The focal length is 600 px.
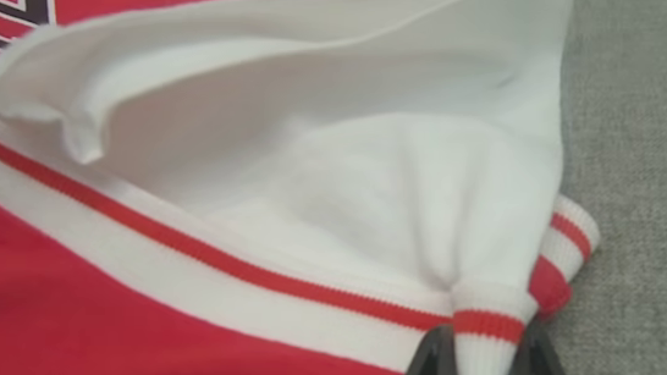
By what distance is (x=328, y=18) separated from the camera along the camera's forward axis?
0.428ft

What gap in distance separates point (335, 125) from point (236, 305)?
0.043 meters

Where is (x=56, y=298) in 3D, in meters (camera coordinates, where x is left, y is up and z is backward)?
(0.052, -0.022, -0.126)

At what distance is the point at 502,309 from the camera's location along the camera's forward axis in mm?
89

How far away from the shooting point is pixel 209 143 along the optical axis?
13.2 cm

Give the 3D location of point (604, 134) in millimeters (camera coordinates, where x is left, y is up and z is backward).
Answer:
(-59, 13, -128)

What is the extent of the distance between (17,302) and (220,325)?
0.139 ft

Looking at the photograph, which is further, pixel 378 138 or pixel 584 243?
pixel 378 138

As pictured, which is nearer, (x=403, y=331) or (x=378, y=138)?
(x=403, y=331)

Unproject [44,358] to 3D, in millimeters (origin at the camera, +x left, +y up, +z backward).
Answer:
(53, -32, -122)

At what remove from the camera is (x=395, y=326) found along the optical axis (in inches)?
4.07

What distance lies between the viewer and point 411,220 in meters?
0.113

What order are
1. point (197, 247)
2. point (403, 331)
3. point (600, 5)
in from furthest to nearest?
point (600, 5) → point (197, 247) → point (403, 331)

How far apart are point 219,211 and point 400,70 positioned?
0.048 meters

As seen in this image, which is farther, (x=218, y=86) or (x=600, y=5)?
(x=600, y=5)

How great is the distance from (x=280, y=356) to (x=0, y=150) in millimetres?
76

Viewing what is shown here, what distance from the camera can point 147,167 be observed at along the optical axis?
133mm

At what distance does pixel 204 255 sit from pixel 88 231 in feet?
0.080

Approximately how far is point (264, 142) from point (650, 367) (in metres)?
0.087

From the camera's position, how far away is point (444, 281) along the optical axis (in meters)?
0.103

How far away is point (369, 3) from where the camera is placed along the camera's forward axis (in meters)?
0.131

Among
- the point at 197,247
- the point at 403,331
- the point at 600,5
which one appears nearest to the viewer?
the point at 403,331

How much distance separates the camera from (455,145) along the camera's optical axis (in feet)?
0.398
